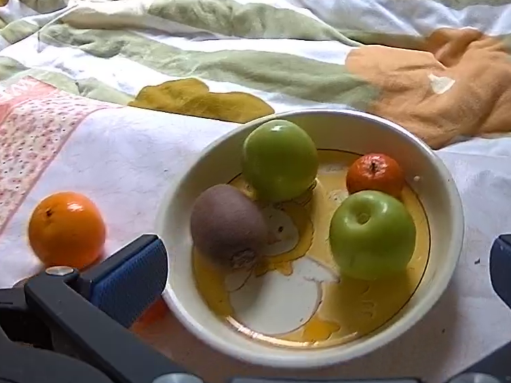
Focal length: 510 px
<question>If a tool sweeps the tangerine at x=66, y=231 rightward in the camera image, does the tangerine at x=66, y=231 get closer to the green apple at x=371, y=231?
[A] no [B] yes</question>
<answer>B</answer>
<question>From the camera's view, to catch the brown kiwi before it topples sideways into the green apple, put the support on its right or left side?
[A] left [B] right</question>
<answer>B</answer>
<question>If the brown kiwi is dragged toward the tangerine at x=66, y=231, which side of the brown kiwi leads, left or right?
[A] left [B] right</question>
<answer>A</answer>
